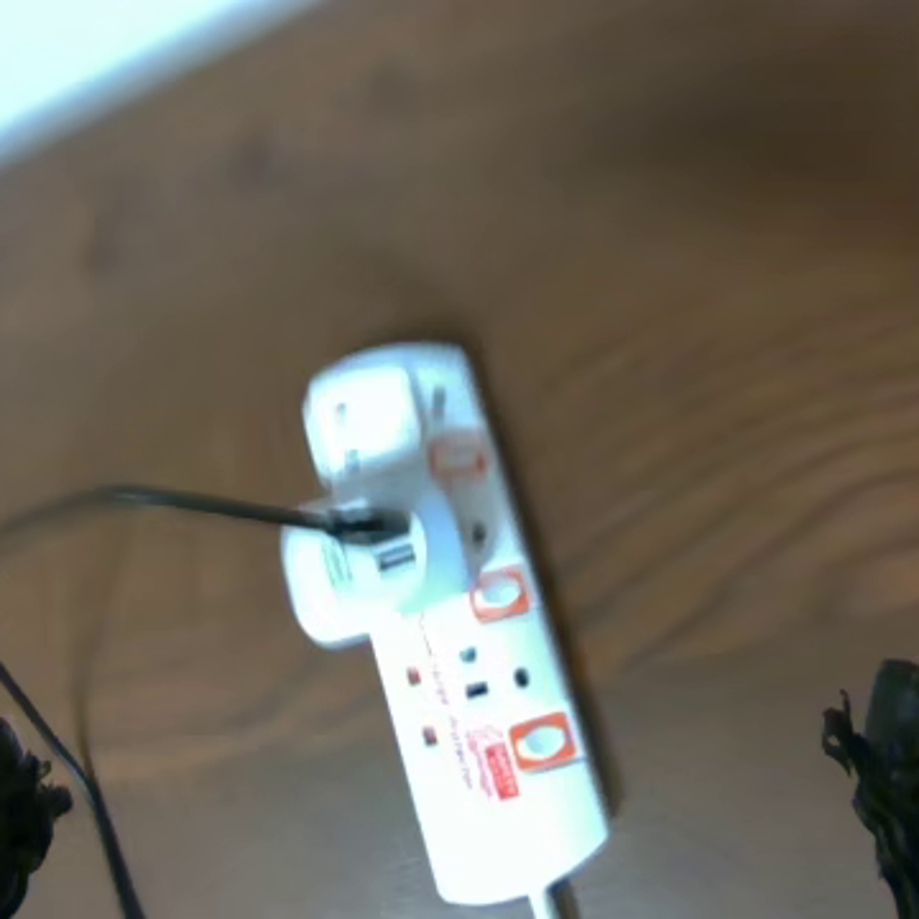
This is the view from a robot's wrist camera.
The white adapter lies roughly 19.0 centimeters from the fingertips.
